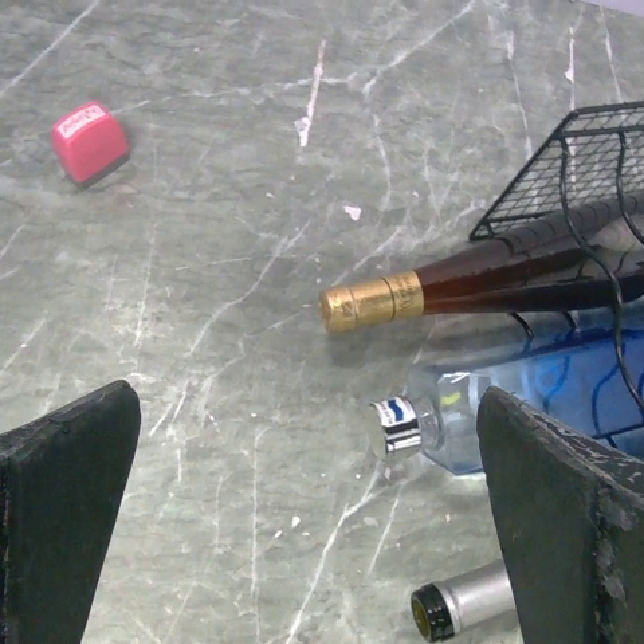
Prompt: To crop this photo so the gold foil cap near x=380, y=301 is cut out but the bottle near x=522, y=271 stays in, which side should be trimmed: left or right?
Response: left

Prompt: Suppose the bottle near x=522, y=271 is centered in the frame; which way should the camera turn to center the gold foil cap near x=380, y=301 instead, right or left?
Response: left

Prompt: Suppose two copies of the black cap near x=428, y=603 slid sideways at the same speed in opposite directions. Which way, right or left, is the one that exits the photo first going?
Response: right

Prompt: Was the camera aimed too far left to have the black cap near x=428, y=603 centred?
Response: yes

